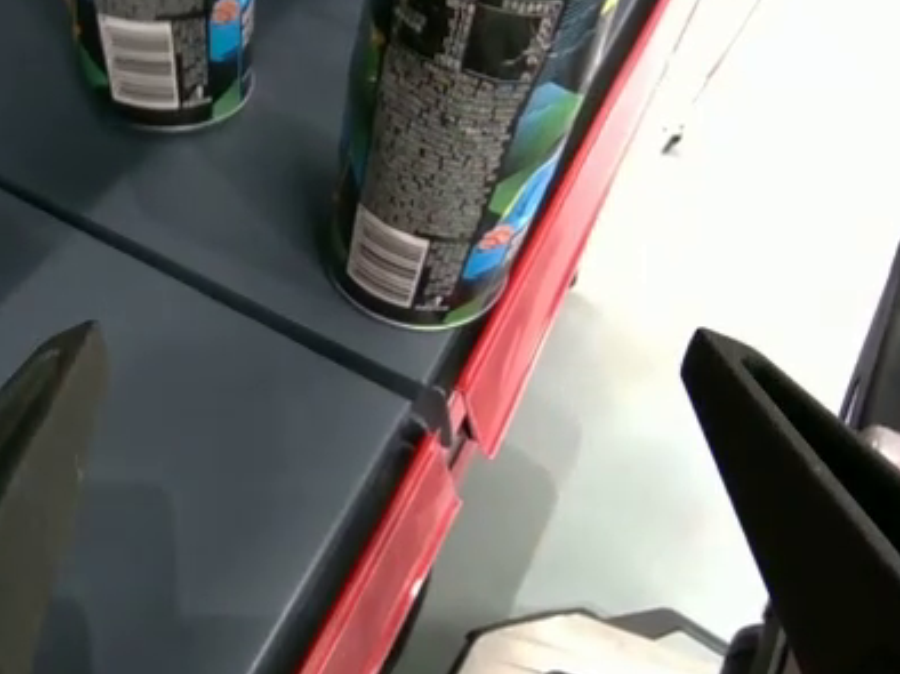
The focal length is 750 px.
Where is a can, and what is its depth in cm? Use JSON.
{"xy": [478, 49], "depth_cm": 16.0}
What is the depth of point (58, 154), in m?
0.285
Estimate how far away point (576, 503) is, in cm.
113.8
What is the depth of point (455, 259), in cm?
22.3
